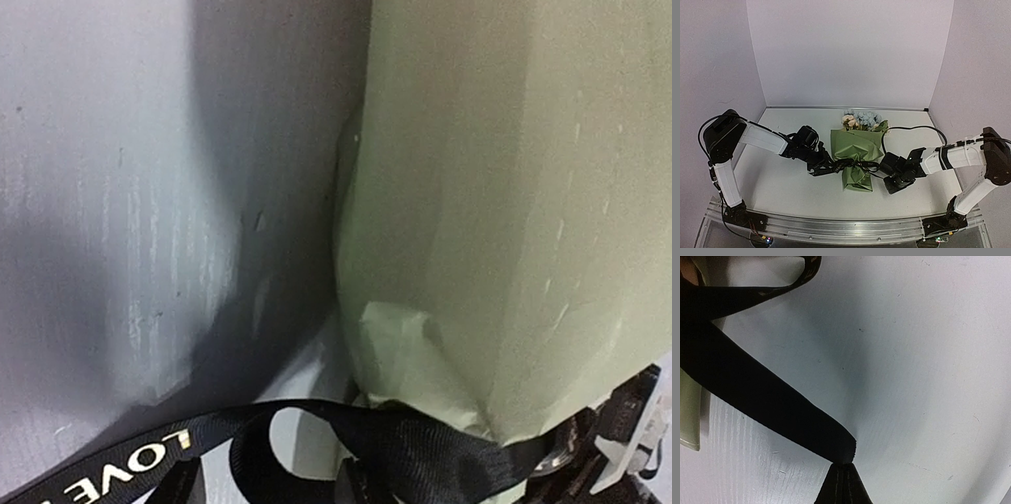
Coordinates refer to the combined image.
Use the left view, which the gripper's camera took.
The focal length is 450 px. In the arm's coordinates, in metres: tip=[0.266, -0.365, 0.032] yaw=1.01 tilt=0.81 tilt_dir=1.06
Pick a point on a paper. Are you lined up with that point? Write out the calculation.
Paper: pixel (524, 206)
Where the gripper would land if lowered straight down: (206, 422)
Gap right in the picture: about 0.019 m
Gap up in the picture: about 0.067 m
Picture right, in the arm's axes = (cos(yaw), sin(yaw)) = (cos(1.01), sin(1.01)) = (0.532, 0.847)
Picture up, in the arm's axes = (-sin(yaw), cos(yaw)) = (-0.847, 0.532)
Move = gap right * picture right + gap up * picture up = 0.019 * (0.532, 0.847) + 0.067 * (-0.847, 0.532) = (-0.047, 0.052) m
Goal = tip + move = (0.266, -0.365) + (-0.047, 0.052) = (0.219, -0.313) m
Length of the move = sqrt((-0.047)^2 + 0.052^2) = 0.070 m
Lined up (within 0.02 m)? 0.070 >= 0.02, so no
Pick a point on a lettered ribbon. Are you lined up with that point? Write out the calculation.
Lettered ribbon: pixel (432, 455)
Where the gripper would land if lowered straight down: (206, 422)
Gap right in the picture: about 0.026 m
Gap up in the picture: about 0.003 m
Picture right, in the arm's axes = (cos(yaw), sin(yaw)) = (cos(1.01), sin(1.01)) = (0.532, 0.847)
Picture up, in the arm's axes = (-sin(yaw), cos(yaw)) = (-0.847, 0.532)
Move = gap right * picture right + gap up * picture up = 0.026 * (0.532, 0.847) + 0.003 * (-0.847, 0.532) = (0.011, 0.024) m
Goal = tip + move = (0.266, -0.365) + (0.011, 0.024) = (0.277, -0.341) m
Length of the move = sqrt(0.011^2 + 0.024^2) = 0.026 m
Lined up (within 0.02 m)? 0.026 >= 0.02, so no
